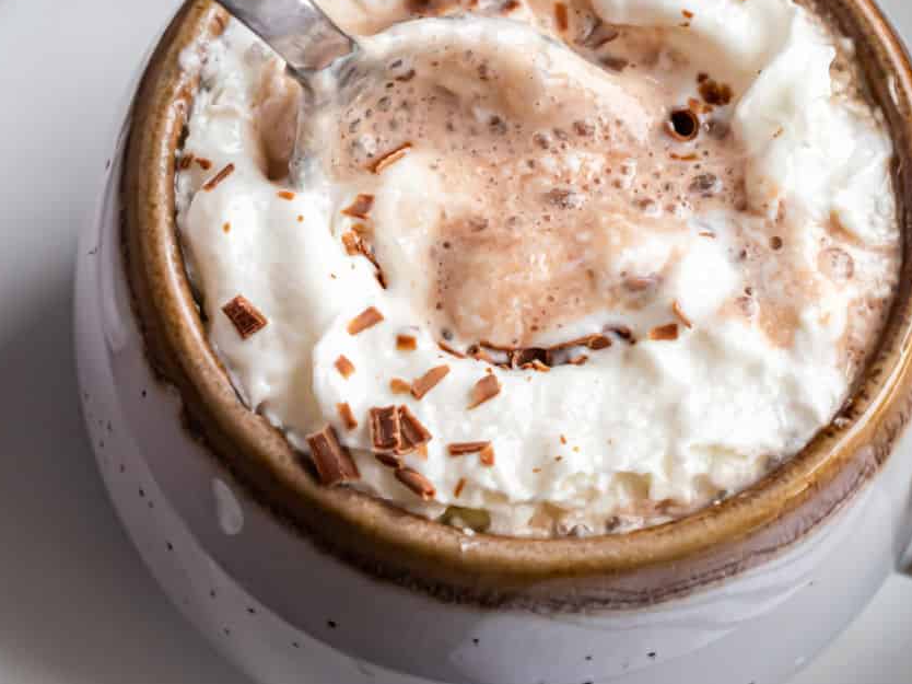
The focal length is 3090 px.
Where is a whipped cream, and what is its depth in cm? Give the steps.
Location: (544, 207)
Endpoints: (183, 153), (898, 266)
Span in pixels = √((898 − 183)² + (266 − 153)²) = 724 px
Actual span ≈ 7.0 cm
Distance = focal length × actual span / span in pixels = 3090 × 7.0 / 724 = 29.9 cm
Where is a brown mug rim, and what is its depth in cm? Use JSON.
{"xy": [551, 556], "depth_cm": 28.2}
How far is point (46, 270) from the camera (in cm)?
34.6
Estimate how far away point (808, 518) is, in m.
0.29
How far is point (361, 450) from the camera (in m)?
0.28
